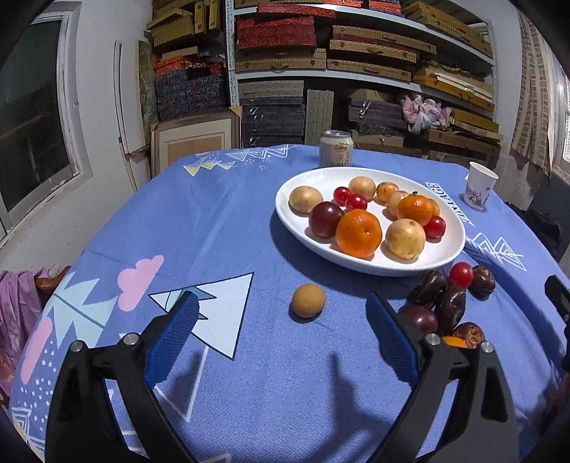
Straight-line distance, the spot at pixel 364,395 to the spot at pixel 255,94?
A. 7.050 metres
B. 2.417 metres
C. 1.415 metres
D. 4.128 metres
C

Straight-line distance, the spot at pixel 132,83 to the spot at pixel 353,327?
A. 2.702 metres
B. 4.441 metres
C. 1.000 metres
D. 1.644 metres
D

Straight-line distance, the spot at pixel 179,337 to the spot at pixel 327,368?
A. 0.108 metres
B. 0.189 metres
A

